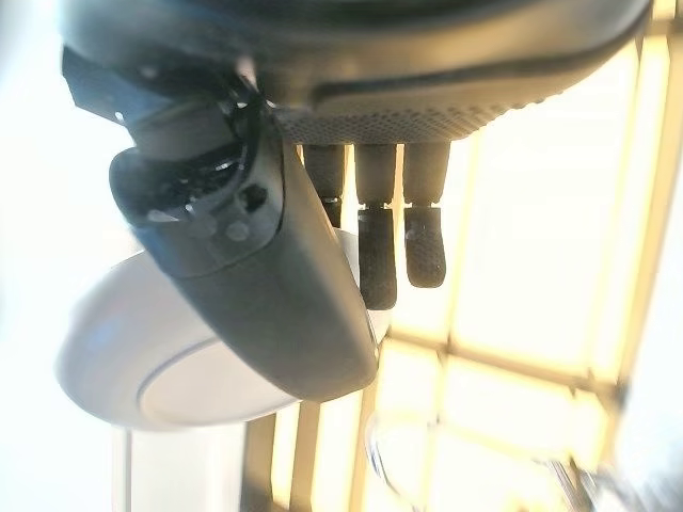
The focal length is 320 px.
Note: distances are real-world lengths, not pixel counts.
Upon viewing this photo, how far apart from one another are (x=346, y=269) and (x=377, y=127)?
3.3 cm

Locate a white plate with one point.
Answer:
[151, 368]

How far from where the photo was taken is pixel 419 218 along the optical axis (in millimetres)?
138

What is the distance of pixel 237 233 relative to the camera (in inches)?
2.17

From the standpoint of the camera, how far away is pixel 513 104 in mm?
60

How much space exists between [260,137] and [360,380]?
66 millimetres

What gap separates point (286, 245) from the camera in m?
0.060

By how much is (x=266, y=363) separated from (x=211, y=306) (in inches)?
0.77

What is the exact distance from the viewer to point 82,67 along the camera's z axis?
0.044m

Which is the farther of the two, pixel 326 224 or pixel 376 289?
pixel 376 289

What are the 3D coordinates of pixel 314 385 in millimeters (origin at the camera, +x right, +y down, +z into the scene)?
(-7, 30, 82)

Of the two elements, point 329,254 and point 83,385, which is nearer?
point 329,254

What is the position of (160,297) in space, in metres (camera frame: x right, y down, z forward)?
(-0.066, 0.011, 0.119)

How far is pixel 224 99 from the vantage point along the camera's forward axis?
4.8 cm

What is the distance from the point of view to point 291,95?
5.2 centimetres

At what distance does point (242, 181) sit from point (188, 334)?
96 mm

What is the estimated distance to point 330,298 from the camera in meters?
0.071

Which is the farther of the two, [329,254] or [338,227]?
[338,227]
